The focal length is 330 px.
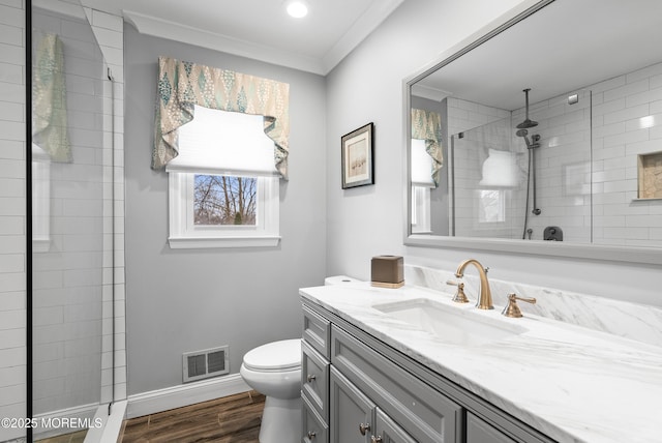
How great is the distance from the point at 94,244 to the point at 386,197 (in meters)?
1.58

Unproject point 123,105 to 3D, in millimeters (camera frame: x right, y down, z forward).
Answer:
(-1308, -734, 2051)

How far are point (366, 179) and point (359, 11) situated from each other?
1030 mm

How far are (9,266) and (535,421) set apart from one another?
1781 millimetres

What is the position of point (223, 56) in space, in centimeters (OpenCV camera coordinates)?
(-77, -118, 232)

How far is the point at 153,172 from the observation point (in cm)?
214

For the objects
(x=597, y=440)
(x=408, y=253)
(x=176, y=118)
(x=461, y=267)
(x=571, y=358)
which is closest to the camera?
(x=597, y=440)

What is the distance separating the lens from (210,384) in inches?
88.4

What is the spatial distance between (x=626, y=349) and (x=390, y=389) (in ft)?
2.09

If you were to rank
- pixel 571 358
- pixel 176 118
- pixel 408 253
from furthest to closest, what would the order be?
pixel 176 118, pixel 408 253, pixel 571 358

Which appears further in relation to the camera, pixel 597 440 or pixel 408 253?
pixel 408 253

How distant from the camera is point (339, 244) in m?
2.49

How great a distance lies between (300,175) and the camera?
2.59m

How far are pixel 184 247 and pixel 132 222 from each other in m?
0.35

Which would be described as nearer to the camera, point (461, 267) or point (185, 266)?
point (461, 267)

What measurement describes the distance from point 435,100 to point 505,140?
47cm

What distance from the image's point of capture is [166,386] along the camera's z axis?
2.14 metres

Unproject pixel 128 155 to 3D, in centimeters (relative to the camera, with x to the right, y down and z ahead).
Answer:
(-129, -42, 207)

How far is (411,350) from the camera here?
87 cm

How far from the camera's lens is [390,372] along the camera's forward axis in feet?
3.17

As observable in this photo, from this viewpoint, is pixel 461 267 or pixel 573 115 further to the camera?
pixel 461 267

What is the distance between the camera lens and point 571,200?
1.05m

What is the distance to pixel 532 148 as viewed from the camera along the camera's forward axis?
1164 mm
